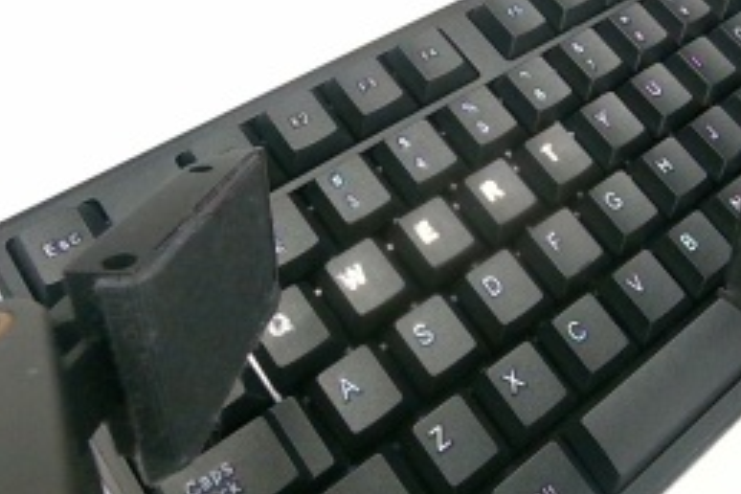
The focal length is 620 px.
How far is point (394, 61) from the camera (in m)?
0.162
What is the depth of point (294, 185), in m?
0.143
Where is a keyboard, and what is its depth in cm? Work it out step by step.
Position in the image: (509, 153)
Opposite edges: (467, 1), (691, 458)
Span in the image = sqrt((691 - 467)^2 + (458 - 1)^2) = 509 px
Actual span ≈ 13.1 cm
Distance from the camera = focal length * actual span / span in the image = 620 * 13.1 / 509 = 16.0 cm
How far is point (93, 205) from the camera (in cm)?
13.6
